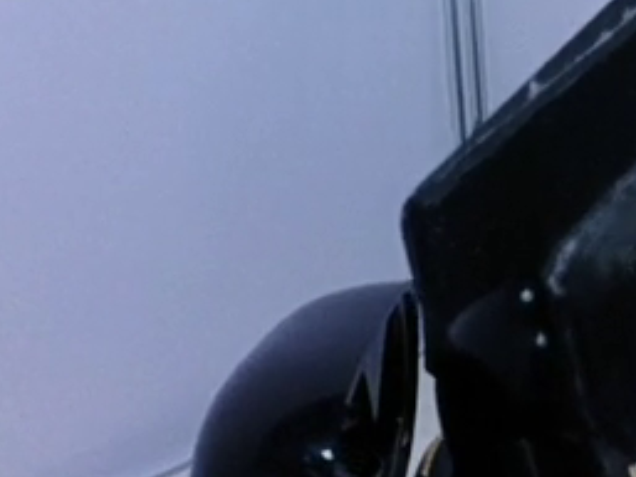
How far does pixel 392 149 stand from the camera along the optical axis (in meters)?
0.891

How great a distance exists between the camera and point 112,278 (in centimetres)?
69.7

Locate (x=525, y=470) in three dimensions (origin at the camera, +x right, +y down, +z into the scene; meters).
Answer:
(0.015, 0.018, 0.064)

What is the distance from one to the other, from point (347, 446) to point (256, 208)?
0.726m

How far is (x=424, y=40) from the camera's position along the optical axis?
907mm

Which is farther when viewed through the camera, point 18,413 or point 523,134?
point 18,413

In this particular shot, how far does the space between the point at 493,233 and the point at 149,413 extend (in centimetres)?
69.9

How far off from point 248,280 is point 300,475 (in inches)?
28.68

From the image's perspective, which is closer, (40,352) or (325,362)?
(325,362)

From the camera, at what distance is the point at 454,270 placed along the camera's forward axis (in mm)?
67

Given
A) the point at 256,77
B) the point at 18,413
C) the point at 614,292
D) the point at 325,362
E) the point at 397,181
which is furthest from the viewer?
the point at 397,181

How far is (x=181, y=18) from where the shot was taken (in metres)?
0.710

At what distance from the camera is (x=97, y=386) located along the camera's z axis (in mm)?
695

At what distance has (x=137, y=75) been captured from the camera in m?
0.692

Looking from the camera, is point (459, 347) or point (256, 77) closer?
point (459, 347)

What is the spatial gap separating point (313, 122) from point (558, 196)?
75.8 centimetres

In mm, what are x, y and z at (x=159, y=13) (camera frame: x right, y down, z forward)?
(-134, -180, 696)

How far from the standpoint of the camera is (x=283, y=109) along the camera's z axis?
795 millimetres

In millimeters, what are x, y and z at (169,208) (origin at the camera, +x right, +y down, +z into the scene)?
(-125, -24, 727)

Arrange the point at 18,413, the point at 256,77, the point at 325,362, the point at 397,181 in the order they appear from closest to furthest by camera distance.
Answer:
the point at 325,362, the point at 18,413, the point at 256,77, the point at 397,181

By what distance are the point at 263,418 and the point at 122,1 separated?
65.9cm

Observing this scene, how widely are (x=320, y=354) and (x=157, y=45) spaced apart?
2.176ft

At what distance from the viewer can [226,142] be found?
0.756m
